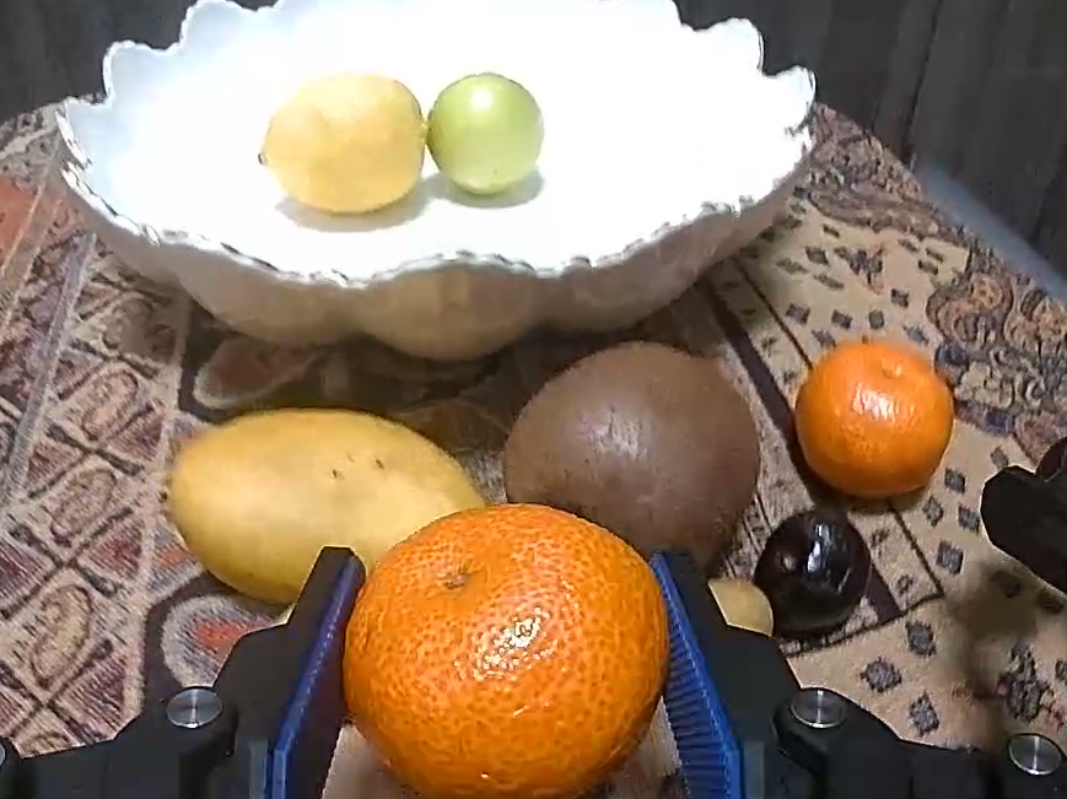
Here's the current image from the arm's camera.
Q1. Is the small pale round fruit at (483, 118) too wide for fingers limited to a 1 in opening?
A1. yes

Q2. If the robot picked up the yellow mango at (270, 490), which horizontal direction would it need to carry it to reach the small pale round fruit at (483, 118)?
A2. right

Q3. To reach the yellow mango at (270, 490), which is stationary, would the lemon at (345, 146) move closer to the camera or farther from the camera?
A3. closer

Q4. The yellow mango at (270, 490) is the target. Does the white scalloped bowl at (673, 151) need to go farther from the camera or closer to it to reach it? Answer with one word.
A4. closer

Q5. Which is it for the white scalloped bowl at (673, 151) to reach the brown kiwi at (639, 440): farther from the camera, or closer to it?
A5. closer

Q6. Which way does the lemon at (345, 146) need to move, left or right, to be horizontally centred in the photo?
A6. right

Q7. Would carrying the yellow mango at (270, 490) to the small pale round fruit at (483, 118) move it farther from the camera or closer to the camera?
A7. farther

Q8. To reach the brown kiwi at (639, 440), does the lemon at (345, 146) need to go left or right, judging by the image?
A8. right

